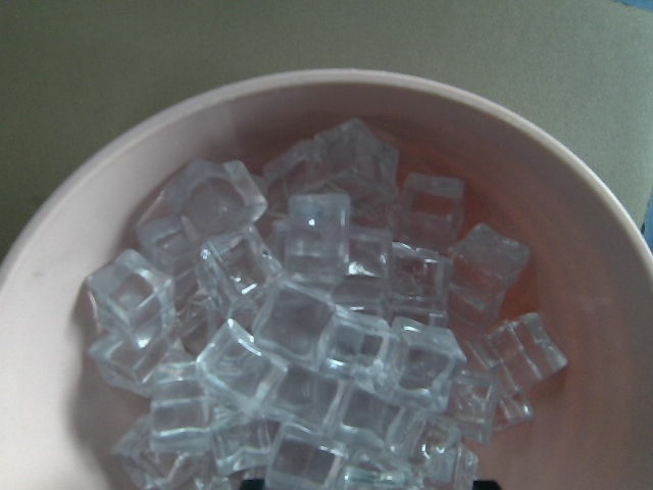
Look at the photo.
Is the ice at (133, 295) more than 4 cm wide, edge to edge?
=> no
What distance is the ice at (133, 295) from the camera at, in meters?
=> 0.16
